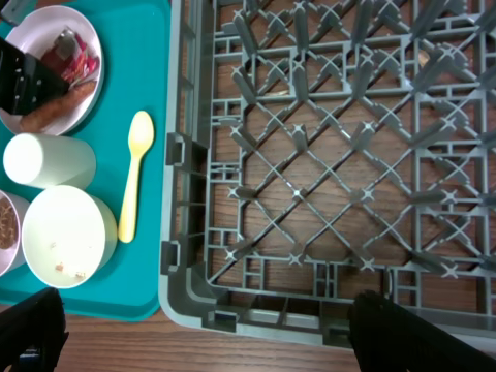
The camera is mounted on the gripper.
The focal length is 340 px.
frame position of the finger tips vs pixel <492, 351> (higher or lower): Higher
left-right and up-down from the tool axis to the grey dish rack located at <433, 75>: Right: 7.4in, then up: 1.5in
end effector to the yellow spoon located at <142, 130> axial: 12.8in
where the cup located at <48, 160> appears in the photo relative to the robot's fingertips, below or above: Above
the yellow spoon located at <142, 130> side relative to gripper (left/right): Left
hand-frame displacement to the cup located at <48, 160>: Left: 6.9in, then down: 2.2in, then forward: 10.6in
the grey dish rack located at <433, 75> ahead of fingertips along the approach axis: 8.6in
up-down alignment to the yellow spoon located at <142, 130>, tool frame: Down: 1.5in
